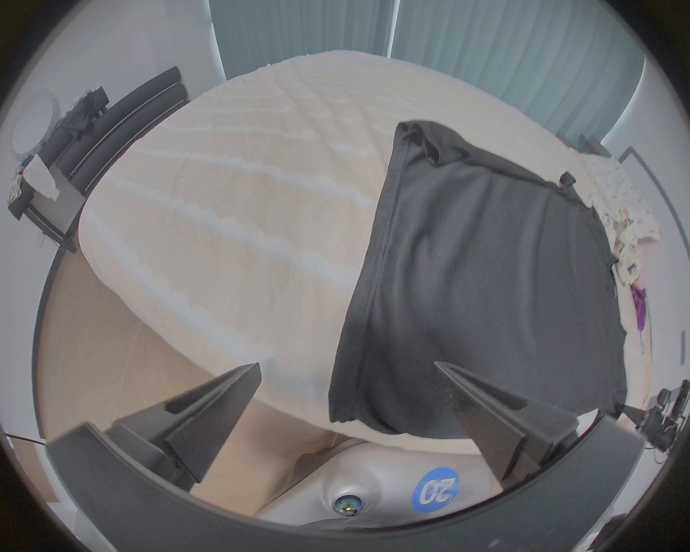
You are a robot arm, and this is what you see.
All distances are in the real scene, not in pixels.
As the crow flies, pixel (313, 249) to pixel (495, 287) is 161 mm.
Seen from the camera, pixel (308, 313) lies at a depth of 124 mm.
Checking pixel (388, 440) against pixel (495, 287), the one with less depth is pixel (388, 440).
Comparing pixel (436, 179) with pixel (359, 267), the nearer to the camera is pixel (359, 267).
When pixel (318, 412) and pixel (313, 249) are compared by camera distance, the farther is pixel (313, 249).
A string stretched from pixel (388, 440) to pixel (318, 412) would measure 52 mm.
